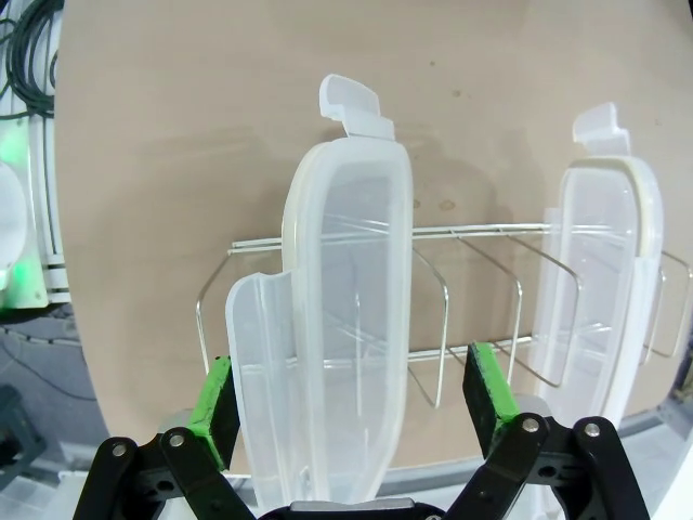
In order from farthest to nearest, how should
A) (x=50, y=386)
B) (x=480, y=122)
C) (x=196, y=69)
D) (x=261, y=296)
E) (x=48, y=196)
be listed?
1. (x=50, y=386)
2. (x=48, y=196)
3. (x=480, y=122)
4. (x=196, y=69)
5. (x=261, y=296)

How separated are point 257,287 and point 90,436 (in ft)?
5.700

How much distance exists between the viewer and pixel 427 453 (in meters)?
0.315

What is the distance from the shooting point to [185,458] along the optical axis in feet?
0.274

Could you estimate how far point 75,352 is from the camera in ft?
3.974

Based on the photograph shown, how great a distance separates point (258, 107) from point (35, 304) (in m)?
0.388

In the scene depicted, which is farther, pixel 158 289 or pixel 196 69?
pixel 158 289

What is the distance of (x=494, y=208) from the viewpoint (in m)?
0.267

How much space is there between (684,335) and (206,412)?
1.557 feet

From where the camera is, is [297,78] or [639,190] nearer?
[639,190]

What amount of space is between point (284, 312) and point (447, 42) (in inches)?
8.97

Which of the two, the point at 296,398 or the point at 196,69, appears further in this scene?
the point at 196,69

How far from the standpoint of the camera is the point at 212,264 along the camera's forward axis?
0.260m

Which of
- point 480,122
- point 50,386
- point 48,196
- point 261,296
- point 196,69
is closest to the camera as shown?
point 261,296

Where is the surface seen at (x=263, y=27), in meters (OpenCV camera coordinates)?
(-0.054, -0.159, 0.222)

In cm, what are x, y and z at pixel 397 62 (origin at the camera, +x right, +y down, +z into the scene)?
(3.4, -13.7, 23.6)

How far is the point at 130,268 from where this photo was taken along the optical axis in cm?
25.4

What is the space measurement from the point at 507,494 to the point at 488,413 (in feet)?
0.124

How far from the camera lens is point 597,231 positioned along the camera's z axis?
0.265 meters

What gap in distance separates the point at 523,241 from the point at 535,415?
207 millimetres

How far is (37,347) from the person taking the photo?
1.191 metres

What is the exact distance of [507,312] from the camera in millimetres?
288

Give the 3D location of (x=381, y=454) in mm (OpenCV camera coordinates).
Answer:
(22, 118, 232)
